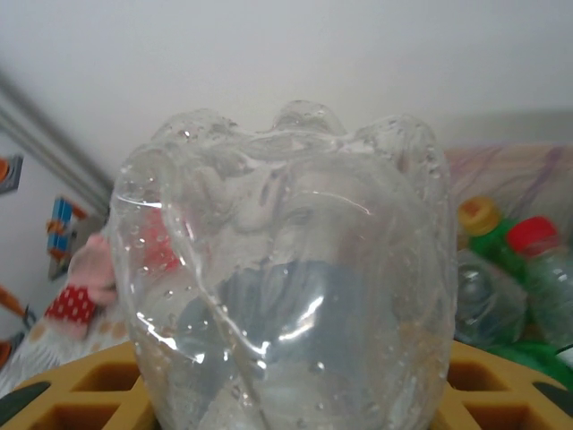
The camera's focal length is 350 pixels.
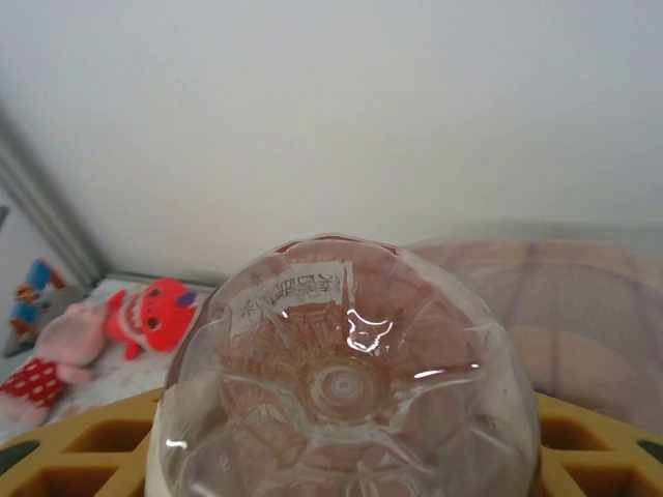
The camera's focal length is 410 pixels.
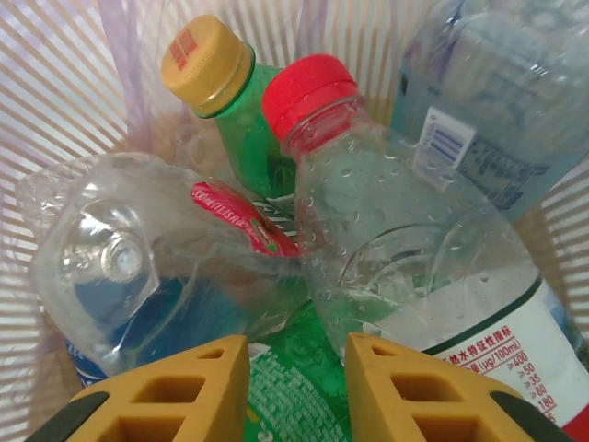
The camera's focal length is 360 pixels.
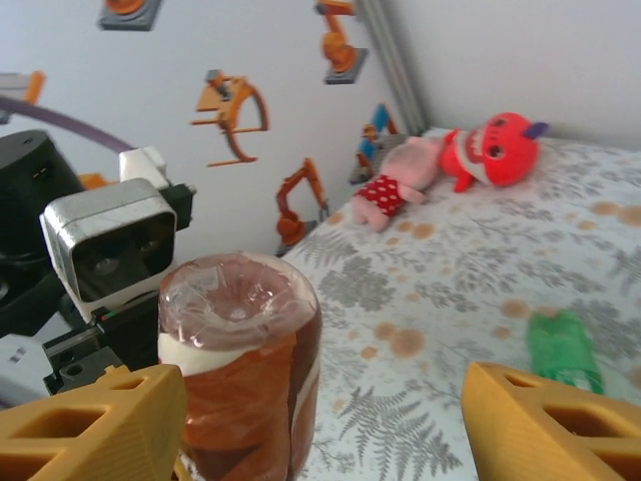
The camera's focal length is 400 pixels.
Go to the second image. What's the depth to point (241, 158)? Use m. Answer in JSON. {"estimate_m": 0.609}
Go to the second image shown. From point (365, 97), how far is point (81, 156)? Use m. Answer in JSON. {"estimate_m": 0.567}
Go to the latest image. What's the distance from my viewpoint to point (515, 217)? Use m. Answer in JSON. {"estimate_m": 0.601}
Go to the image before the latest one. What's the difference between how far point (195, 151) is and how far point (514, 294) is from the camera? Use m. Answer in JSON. {"estimate_m": 0.094}
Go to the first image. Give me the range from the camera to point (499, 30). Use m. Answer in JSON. {"estimate_m": 0.334}
